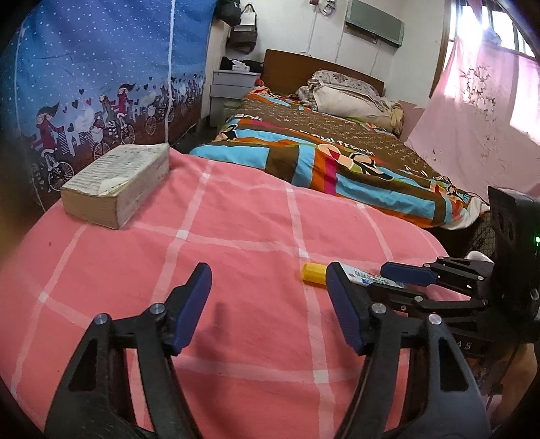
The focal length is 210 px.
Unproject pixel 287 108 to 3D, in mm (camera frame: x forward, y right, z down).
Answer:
(1413, 159, -802)

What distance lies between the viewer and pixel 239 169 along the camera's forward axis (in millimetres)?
269

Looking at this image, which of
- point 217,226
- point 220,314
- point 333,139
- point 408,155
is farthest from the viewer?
point 408,155

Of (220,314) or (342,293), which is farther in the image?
(220,314)

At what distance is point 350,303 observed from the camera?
0.078m

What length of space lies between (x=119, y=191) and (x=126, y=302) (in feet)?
0.313

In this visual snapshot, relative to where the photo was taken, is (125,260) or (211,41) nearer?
(125,260)

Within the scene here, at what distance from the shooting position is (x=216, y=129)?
187.9cm

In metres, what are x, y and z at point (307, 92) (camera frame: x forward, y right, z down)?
(1.710, 0.398, -1.174)

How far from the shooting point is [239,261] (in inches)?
6.16

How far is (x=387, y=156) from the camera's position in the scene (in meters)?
0.957

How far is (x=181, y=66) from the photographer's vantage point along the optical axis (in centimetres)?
87.1

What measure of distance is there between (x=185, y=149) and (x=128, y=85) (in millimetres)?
823

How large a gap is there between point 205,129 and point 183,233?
1869 millimetres

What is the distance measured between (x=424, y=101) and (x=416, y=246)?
1953 mm

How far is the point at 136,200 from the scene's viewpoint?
176 millimetres

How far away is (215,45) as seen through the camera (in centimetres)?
139.2

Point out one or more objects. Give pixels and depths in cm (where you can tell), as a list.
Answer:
- striped blanket [337,152]
- cap [314,273]: 14.9 cm
- thick worn book [118,182]: 15.5 cm
